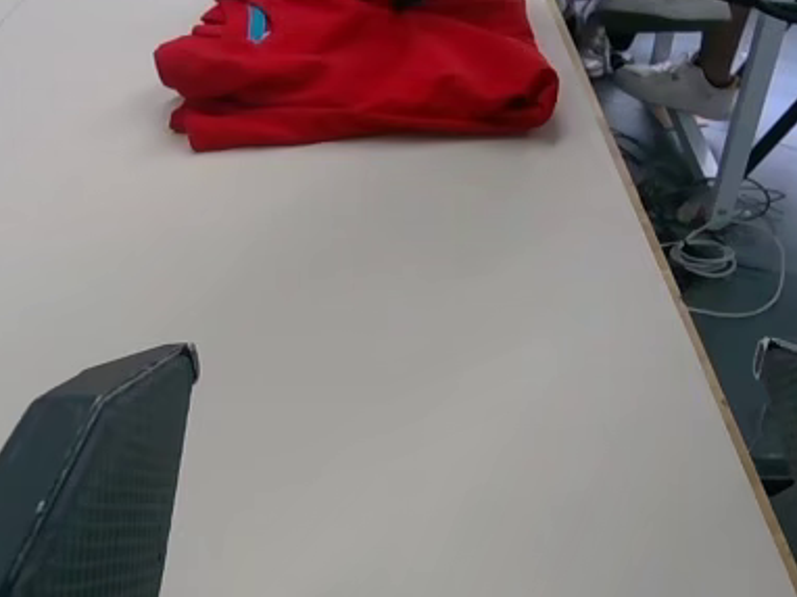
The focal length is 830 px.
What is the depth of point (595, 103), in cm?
44.9
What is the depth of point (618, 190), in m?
0.38
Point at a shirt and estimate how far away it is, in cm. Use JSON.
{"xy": [345, 42], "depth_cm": 45.5}
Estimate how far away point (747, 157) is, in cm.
126.6
